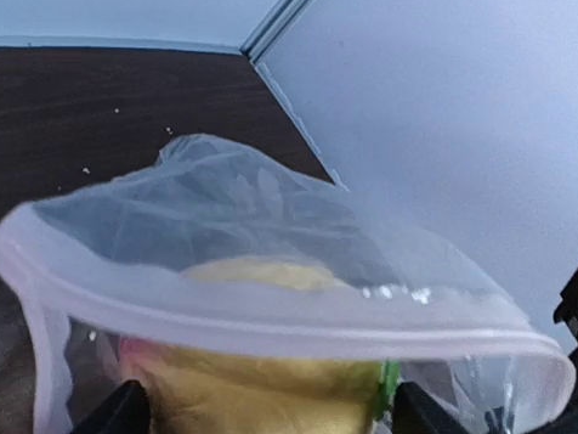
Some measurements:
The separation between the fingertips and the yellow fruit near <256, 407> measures 0.017 meters.
